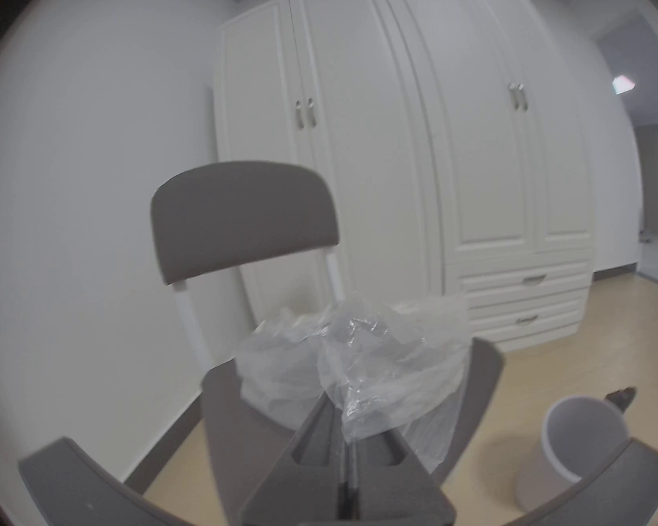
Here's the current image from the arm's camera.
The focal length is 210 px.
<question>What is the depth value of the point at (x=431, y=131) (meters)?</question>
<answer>0.579 meters</answer>
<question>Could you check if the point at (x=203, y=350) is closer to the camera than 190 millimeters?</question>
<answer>no</answer>
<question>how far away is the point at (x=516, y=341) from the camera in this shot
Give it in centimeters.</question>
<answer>65.6 centimeters</answer>
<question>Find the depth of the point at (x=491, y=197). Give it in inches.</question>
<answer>22.8 inches</answer>
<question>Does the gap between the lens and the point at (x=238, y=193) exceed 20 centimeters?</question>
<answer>yes</answer>
